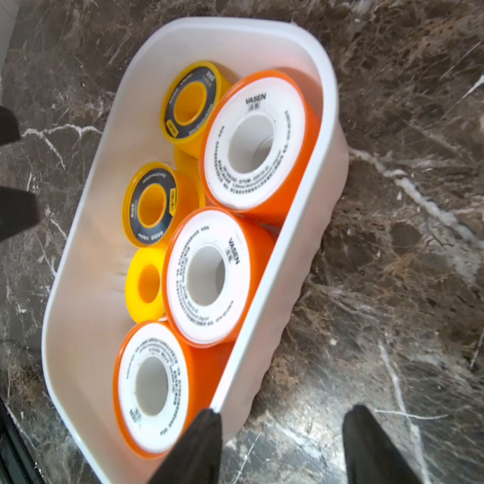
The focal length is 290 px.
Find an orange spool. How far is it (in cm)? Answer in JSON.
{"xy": [167, 374], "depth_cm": 17.5}
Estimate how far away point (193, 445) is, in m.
0.075
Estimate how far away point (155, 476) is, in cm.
6.6
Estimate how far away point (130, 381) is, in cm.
18.3
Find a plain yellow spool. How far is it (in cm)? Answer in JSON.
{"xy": [143, 281], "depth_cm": 22.8}
